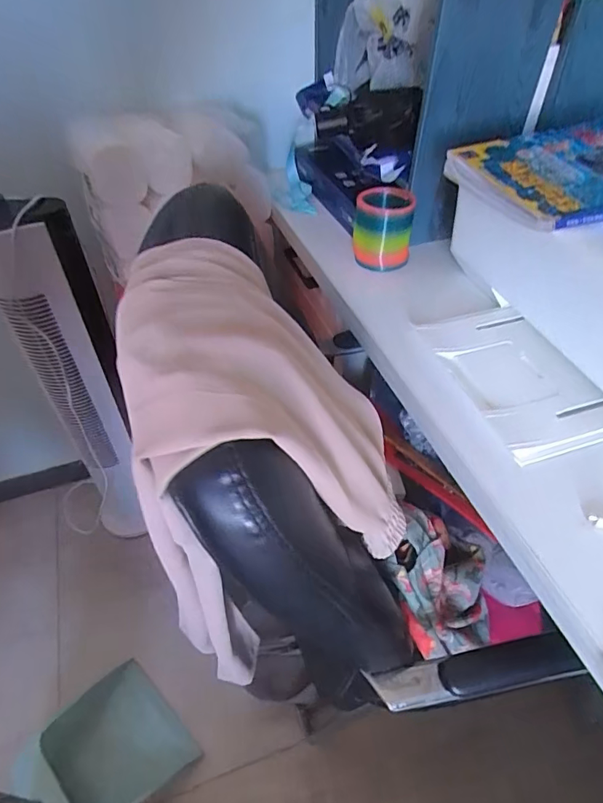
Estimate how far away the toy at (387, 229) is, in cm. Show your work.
Edges: (383, 186), (383, 271)
Physical span: about 12.4 cm
Span in pixels = 271 - 186 = 85 px
Focal length: about 480 px
Depth = focal length * physical span / span in pixels = 480 * 12.4 / 85 = 70.0 cm
